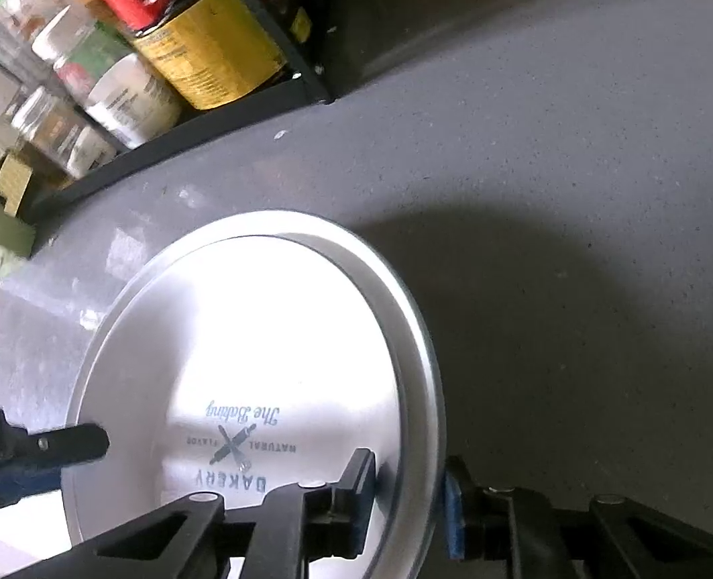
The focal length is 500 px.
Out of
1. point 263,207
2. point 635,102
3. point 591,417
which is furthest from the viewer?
point 263,207

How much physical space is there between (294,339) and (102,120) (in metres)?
0.251

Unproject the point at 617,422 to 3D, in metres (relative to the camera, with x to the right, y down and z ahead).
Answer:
(0.093, 0.046, 0.155)

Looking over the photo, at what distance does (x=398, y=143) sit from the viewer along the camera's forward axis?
0.809 ft

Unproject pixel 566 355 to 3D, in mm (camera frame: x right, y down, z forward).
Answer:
(78, 24, 173)

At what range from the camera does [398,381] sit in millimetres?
134

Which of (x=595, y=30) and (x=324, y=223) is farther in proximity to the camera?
(x=595, y=30)

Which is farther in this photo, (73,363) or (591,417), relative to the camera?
(73,363)

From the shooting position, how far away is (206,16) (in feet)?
0.770

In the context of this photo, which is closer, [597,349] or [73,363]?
[597,349]

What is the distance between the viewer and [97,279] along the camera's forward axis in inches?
12.34

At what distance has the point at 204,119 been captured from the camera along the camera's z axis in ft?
0.981

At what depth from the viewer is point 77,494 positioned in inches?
7.02

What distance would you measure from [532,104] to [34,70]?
0.355 m

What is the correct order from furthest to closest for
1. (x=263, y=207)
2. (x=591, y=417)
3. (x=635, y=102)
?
(x=263, y=207)
(x=635, y=102)
(x=591, y=417)

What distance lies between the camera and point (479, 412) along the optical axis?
176 millimetres

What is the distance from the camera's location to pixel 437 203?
0.729ft

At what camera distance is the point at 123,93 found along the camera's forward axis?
0.302m

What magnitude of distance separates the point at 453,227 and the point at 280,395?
0.102m

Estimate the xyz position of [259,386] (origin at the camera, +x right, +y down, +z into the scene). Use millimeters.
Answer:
(-38, 37, 189)

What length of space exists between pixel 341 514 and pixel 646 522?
0.192ft

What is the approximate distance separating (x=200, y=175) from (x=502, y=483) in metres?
0.250

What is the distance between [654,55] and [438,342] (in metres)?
0.198
